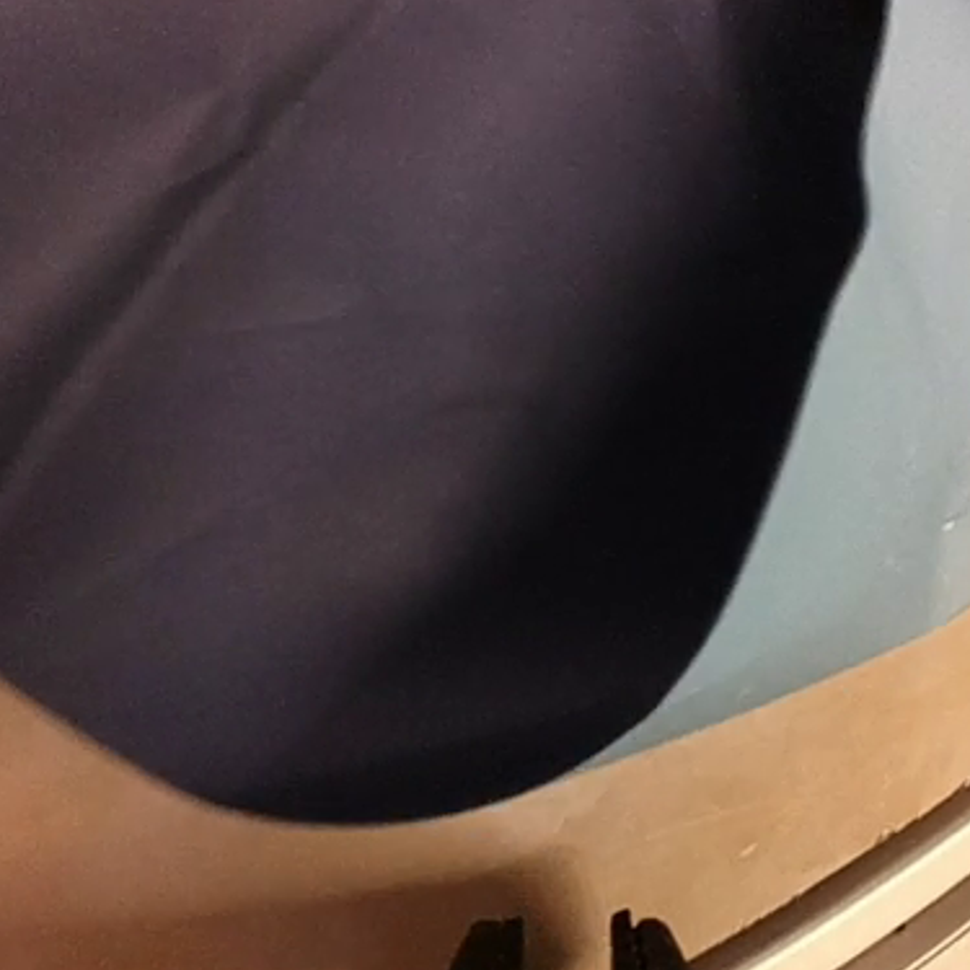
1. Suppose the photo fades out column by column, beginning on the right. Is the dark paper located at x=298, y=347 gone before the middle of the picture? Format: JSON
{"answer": "no"}
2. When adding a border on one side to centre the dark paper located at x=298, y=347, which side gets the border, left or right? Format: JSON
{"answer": "left"}
